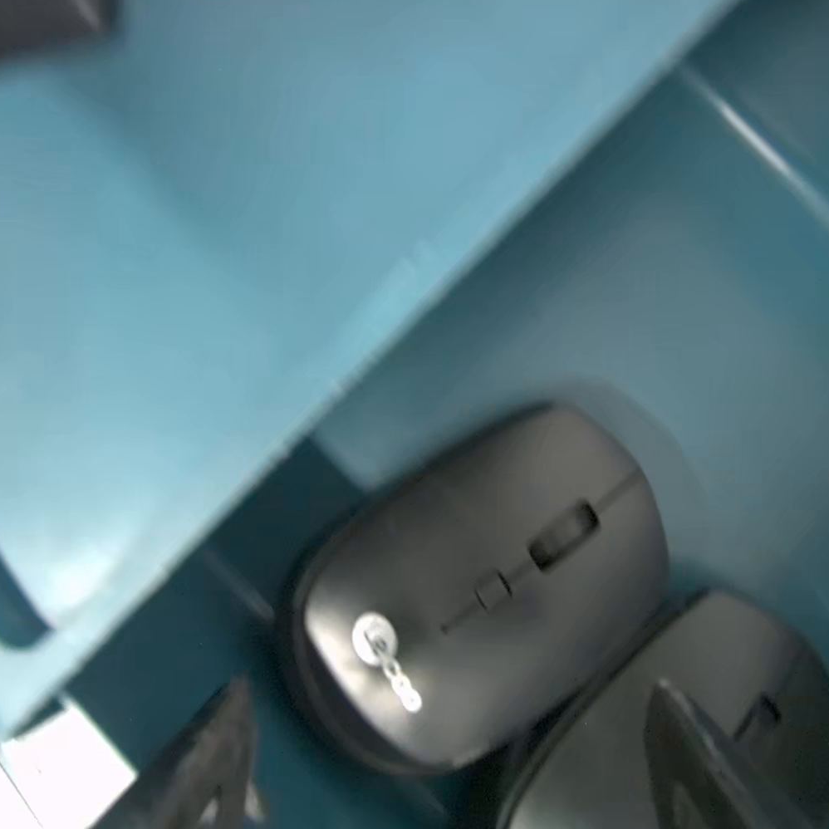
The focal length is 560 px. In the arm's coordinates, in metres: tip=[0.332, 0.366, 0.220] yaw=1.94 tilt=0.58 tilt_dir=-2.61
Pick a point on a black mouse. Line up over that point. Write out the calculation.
Black mouse: pixel (465, 602)
Where the gripper would land: (485, 636)
Gap right in the image: about -0.006 m
Gap up in the image: about 0.008 m
Image right, in the arm's axes = (cos(yaw), sin(yaw)) = (cos(1.94), sin(1.94)) = (-0.361, 0.933)
Image up, in the arm's axes = (-sin(yaw), cos(yaw)) = (-0.933, -0.361)
Move = gap right * image right + gap up * image up = -0.006 * (-0.361, 0.933) + 0.008 * (-0.933, -0.361) = (-0.005, -0.008) m
Target = tip + move = (0.332, 0.366) + (-0.005, -0.008) = (0.327, 0.358) m
Length of the move = sqrt((-0.005)^2 + (-0.008)^2) = 0.009 m
Lined up before the move (within 0.02 m)? 0.009 < 0.02, so yes
